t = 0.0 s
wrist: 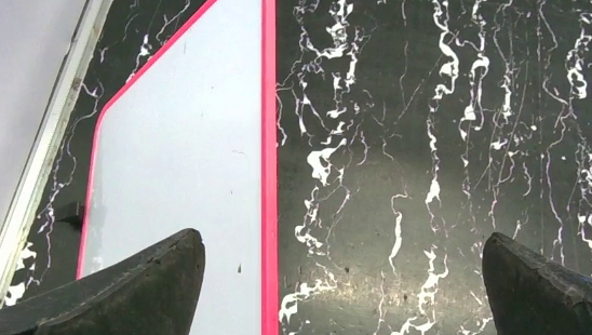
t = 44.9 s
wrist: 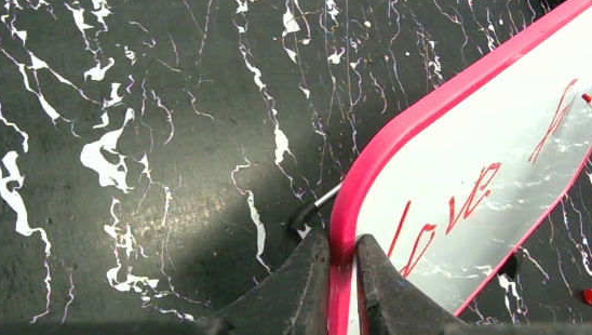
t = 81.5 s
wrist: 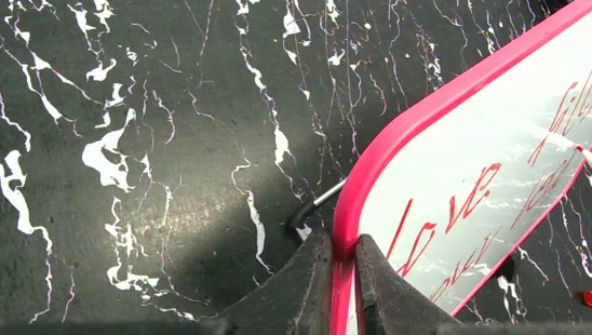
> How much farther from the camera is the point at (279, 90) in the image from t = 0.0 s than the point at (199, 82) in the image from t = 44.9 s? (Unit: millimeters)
165 mm.
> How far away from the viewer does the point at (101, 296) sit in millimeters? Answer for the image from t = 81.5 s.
303 mm.
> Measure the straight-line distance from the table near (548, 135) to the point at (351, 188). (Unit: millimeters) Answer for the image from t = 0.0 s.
249 mm.
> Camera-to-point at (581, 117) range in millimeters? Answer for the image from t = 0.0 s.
534 mm.
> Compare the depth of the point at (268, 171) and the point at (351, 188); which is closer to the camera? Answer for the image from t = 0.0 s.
The point at (268, 171).
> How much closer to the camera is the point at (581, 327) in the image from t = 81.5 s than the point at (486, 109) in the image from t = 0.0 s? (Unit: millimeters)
499 mm.
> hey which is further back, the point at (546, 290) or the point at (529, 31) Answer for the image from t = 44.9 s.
The point at (546, 290).
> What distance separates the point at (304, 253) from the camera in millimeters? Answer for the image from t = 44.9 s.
120 mm.
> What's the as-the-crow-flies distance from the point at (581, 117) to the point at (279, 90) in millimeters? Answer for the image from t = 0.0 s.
366 mm.
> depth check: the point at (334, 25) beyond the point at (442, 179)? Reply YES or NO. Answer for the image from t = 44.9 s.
YES.
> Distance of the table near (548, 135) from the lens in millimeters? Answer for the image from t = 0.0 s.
522 mm.
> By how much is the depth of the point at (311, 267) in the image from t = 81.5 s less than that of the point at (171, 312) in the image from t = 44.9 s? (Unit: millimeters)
206 mm.
